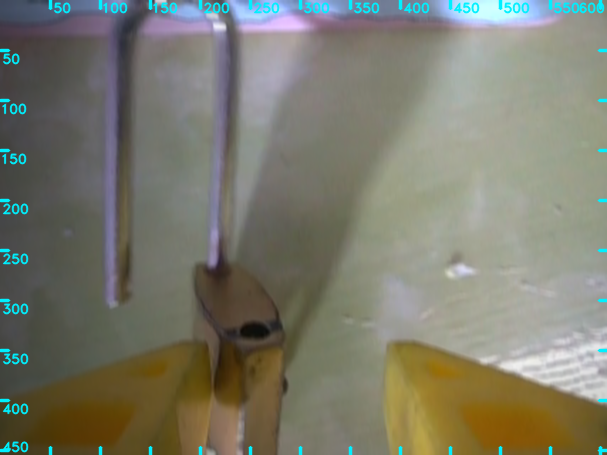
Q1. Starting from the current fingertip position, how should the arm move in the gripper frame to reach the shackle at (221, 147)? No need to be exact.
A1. left 17mm / up 17mm / forward 37mm

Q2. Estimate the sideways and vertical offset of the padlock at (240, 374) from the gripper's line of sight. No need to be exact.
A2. left 9mm / down 5mm

